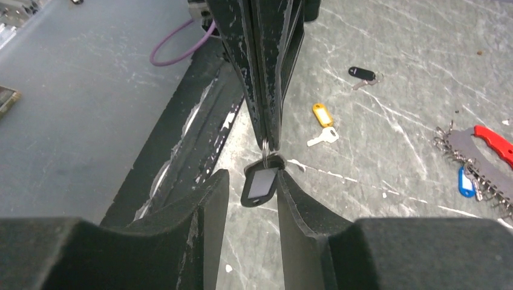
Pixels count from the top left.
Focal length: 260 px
Seen from the camera, does reaching the blue-tagged key at <467, 190> from its left put the hand between the bare silver key at <328, 136> and the blue-tagged key at <467, 190>? Yes.
If the robot shifts sideways to the camera's right, does it go away from or toward the blue-tagged key at <467, 190>? Toward.
